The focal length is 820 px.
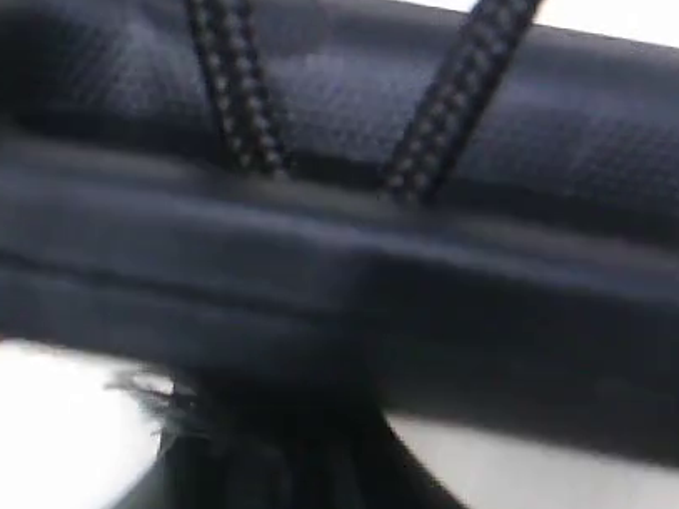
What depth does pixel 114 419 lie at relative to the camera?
0.283 metres

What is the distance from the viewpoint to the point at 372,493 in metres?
0.081

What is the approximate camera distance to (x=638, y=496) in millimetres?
278

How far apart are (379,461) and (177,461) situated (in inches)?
0.84

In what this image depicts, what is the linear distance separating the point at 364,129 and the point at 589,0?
0.220 meters

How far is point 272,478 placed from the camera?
8.5cm

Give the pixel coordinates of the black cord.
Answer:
[232,64]

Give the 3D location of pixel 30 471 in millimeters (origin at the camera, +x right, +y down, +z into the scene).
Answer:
(-107, 75, 283)

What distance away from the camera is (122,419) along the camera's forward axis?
283 millimetres

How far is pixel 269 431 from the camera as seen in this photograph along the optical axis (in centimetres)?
9.3

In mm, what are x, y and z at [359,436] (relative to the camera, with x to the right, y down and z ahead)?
(2, 21, 94)

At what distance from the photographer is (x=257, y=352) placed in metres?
0.077

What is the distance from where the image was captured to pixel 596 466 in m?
0.279
